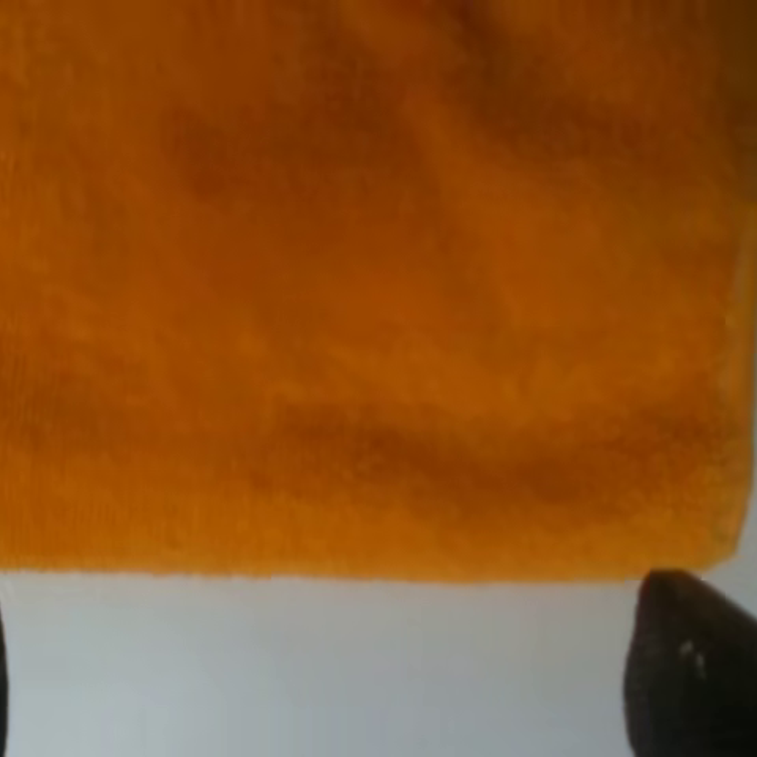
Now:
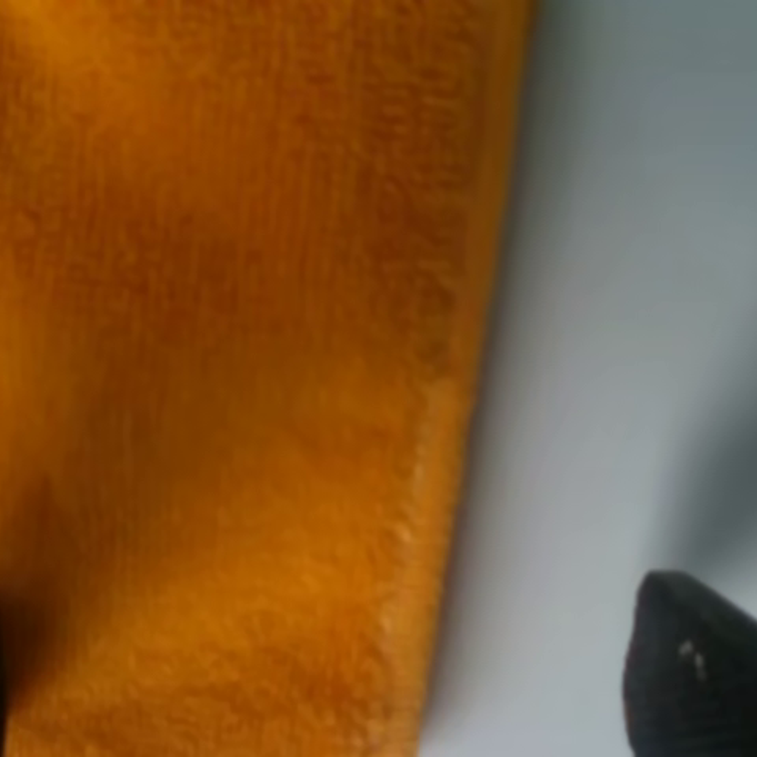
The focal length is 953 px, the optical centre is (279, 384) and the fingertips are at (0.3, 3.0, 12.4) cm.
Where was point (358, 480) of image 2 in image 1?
[701, 281]
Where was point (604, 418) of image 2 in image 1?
out of view
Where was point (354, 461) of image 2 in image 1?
[698, 267]
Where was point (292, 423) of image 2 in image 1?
[657, 240]
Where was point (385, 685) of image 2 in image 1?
[728, 421]
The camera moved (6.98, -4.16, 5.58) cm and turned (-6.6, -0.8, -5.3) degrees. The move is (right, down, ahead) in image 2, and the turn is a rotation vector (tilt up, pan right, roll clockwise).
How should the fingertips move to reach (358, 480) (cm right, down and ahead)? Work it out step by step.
Same point in image 1: (701, 281)
Lens distortion: small
Without the rotation = (701, 281) rotated by (6.6, 0.8, 5.3) degrees = (737, 209)
Shift in x = 737 - 358 = 379 px
Pixels from centre = 737 - 279 = 458 px
Depth = (focal length × move right - pixels from centre × move ahead) / shift = (953 × 6.98 - 458 × 5.58) / 379 = (6651.94 - 2555.64) / 379 = 4096.3 / 379 = 10.8 cm
Right of the camera = (x - centre x) × depth / focal length = (358 - 279) × 10.8 / 953 = 0.9 cm
Down from the camera = (y - centre y) × depth / focal length = (480 - 384) × 10.8 / 953 = 1.1 cm
From the fingertips = (right, down, depth) - fingertips = (0.9, 1.1, 10.8) - (0.3, 3.0, 12.4) = (0.6, -1.9, -1.6) cm
Would the fingertips close on that exact spot? no
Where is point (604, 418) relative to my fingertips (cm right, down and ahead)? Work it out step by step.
Same point in image 1: out of view, so can't triangulate
Depth by eye ≈ 11.3 cm
Right of the camera = (x - centre x) × depth / focal length = (604 - 279) × 11.3 / 953 = 3.9 cm
Down from the camera = (y - centre y) × depth / focal length = (418 - 384) × 11.3 / 953 = 0.4 cm
From the fingertips = (right, down, depth) - fingertips = (3.9, 0.4, 11.3) - (0.3, 3.0, 12.4) = (3.6, -2.6, -1.1) cm
Would the fingertips close on that exact spot? no
